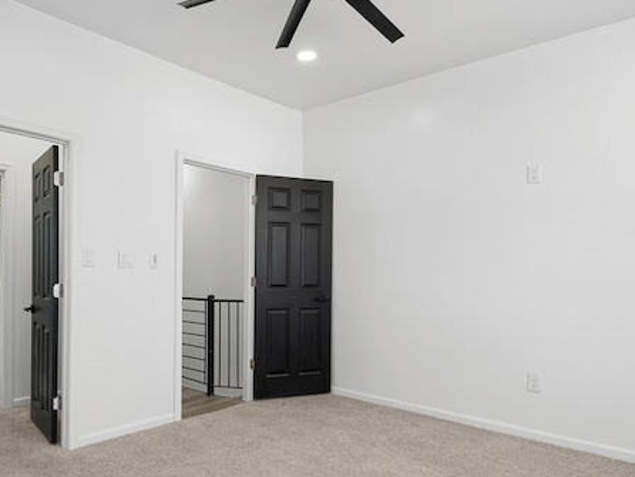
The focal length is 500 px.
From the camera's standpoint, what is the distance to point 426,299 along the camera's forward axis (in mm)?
4365

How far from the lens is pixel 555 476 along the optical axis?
305 cm

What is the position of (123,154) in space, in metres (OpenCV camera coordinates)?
(-1.43, -0.61, 3.64)

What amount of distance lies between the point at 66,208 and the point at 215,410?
2.13m

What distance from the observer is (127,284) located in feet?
11.8

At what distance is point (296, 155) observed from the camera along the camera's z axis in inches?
208

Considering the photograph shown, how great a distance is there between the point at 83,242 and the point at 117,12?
1511 millimetres

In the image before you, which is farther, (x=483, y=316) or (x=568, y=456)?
(x=483, y=316)

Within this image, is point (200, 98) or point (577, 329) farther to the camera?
point (200, 98)

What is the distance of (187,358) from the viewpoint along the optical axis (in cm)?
586

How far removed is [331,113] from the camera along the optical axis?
5.12m

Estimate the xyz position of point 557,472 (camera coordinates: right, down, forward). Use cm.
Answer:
(145, 143, 312)

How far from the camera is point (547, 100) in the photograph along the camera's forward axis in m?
3.86

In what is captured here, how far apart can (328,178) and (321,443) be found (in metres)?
2.61

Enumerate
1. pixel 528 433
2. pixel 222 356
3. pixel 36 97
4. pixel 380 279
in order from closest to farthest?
pixel 36 97 < pixel 528 433 < pixel 380 279 < pixel 222 356

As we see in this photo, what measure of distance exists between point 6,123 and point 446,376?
12.1ft

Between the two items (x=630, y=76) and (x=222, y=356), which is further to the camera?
(x=222, y=356)

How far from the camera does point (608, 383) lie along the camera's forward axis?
3.48 metres

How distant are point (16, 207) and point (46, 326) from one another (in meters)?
1.42

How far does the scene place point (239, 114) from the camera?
465 centimetres

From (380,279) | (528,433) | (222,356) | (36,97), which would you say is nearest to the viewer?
(36,97)

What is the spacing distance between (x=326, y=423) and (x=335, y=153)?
8.42 ft

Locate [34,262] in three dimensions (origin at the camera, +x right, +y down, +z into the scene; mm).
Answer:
(-2238, 189, 3802)
